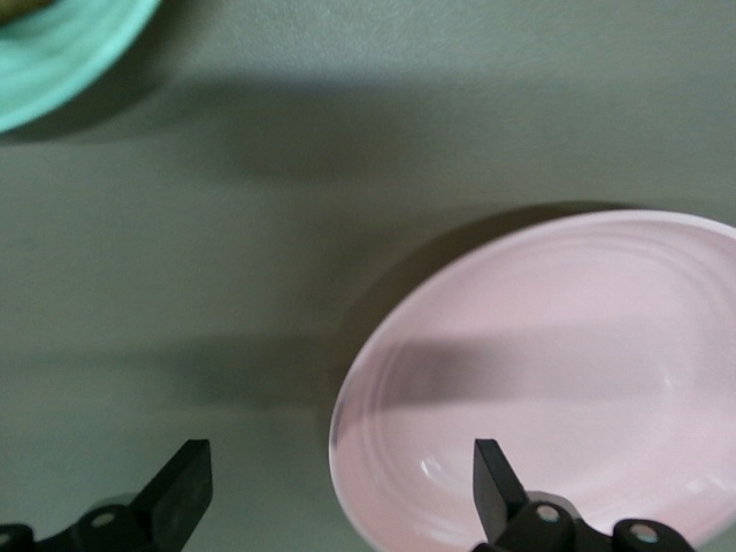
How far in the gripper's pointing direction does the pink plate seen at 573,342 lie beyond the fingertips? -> Approx. 0.025 meters.
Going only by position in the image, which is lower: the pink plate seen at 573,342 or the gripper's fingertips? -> In the image, the gripper's fingertips appear lower than the pink plate seen at 573,342.
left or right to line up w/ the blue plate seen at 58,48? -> Hmm, left.
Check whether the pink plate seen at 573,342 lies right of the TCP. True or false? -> true
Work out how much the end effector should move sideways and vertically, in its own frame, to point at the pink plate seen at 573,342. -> It's 0.095 meters to the right and 0.035 meters up in the gripper's frame.
